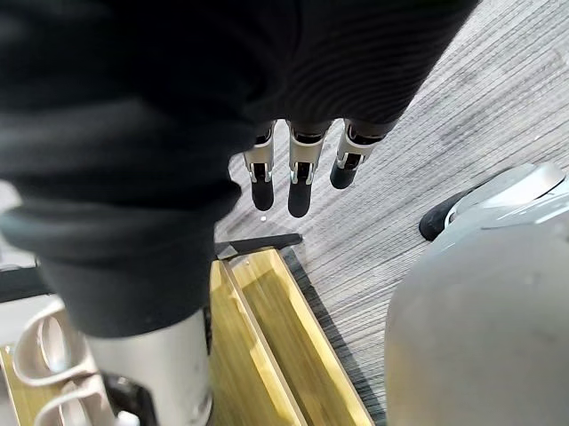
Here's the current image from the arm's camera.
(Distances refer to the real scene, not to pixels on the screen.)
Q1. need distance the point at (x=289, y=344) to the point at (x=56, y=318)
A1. 40.5 centimeters or so.

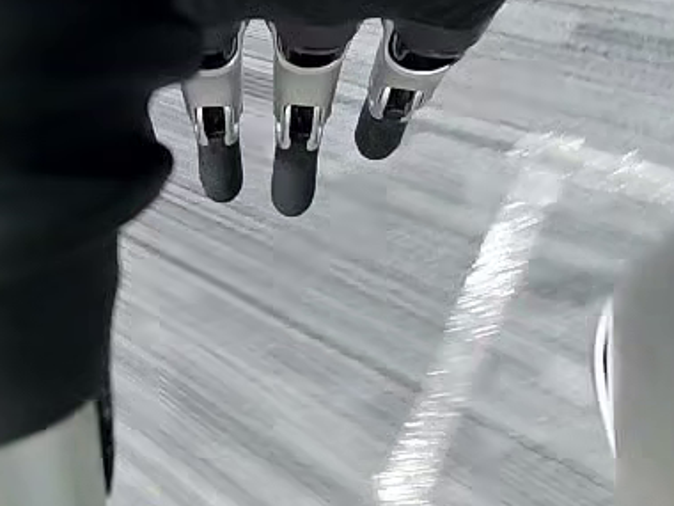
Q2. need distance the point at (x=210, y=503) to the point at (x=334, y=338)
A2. 32.2 centimeters or so.

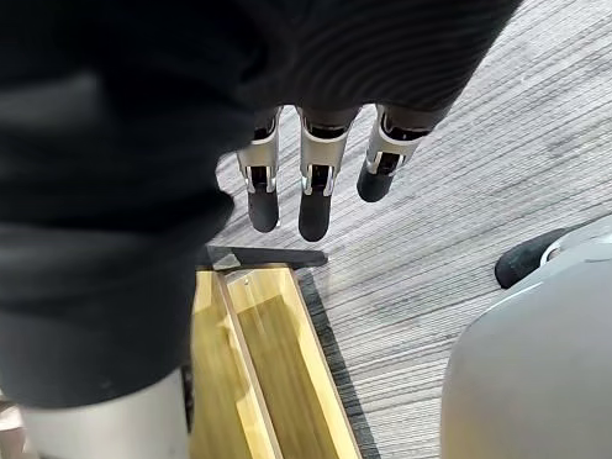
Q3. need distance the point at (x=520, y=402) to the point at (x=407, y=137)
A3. 9.2 centimeters or so.

